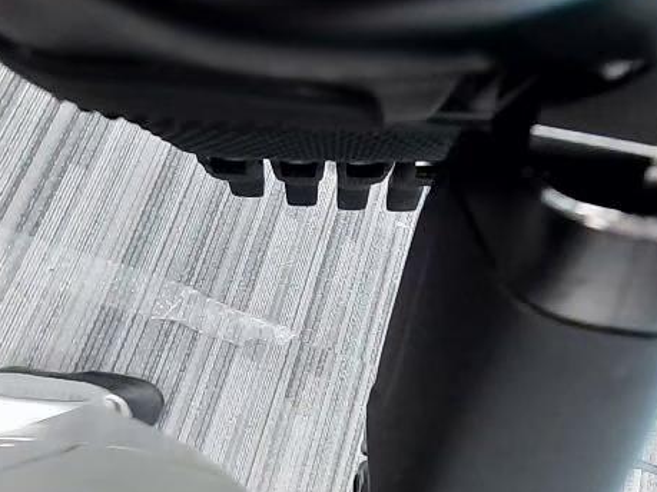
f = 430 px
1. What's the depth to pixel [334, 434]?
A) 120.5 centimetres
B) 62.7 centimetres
B
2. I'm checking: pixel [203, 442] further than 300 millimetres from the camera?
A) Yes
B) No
A
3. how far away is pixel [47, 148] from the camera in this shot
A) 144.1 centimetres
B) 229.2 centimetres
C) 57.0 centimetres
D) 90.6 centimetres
C
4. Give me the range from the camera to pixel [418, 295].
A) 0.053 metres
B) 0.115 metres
A
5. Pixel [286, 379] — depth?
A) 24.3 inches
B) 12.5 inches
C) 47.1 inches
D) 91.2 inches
A
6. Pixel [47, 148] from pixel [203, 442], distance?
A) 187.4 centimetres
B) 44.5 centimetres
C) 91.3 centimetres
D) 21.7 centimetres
B
